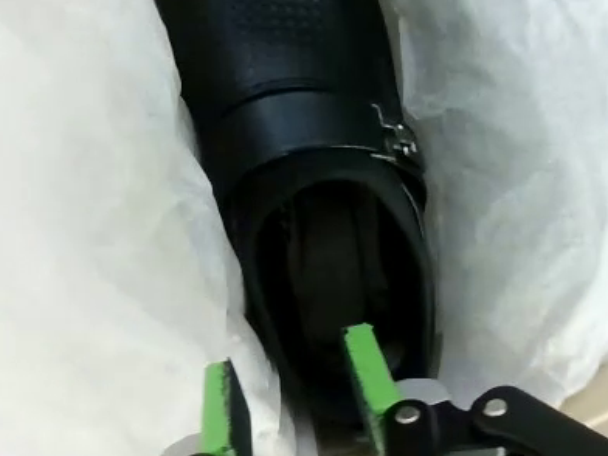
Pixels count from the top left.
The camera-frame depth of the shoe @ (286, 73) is 0.162 meters.
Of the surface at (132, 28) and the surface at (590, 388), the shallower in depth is the surface at (132, 28).
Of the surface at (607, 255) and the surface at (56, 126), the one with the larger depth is the surface at (607, 255).
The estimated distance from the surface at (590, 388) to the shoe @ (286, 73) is 0.177 meters.
